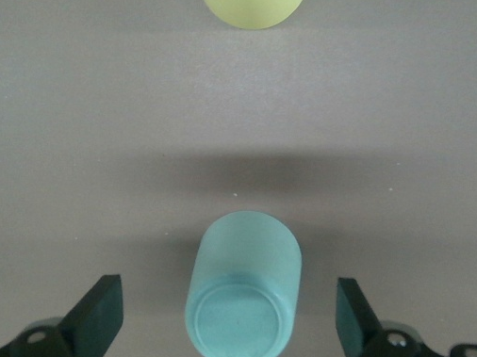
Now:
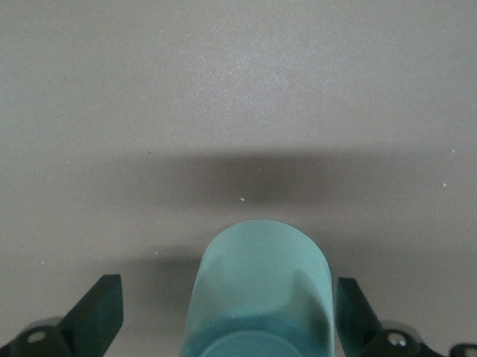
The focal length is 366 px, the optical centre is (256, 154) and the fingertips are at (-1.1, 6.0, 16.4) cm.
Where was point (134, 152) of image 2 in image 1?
[151, 154]
